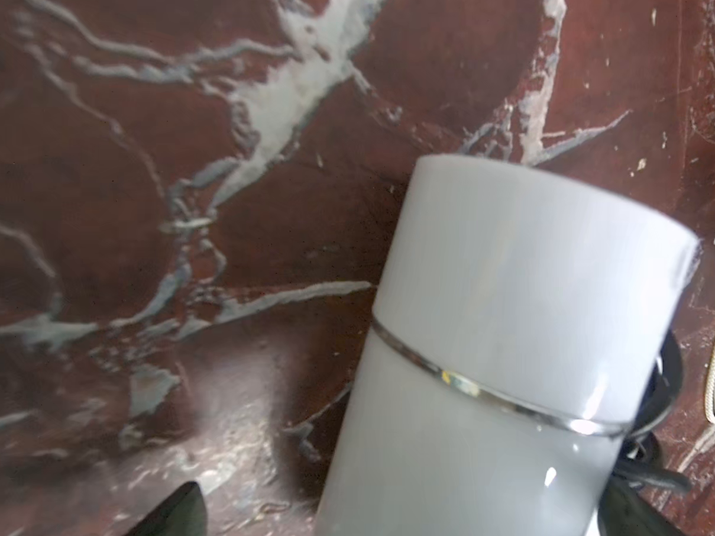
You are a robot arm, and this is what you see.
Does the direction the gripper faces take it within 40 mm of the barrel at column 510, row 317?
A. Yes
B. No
B. No
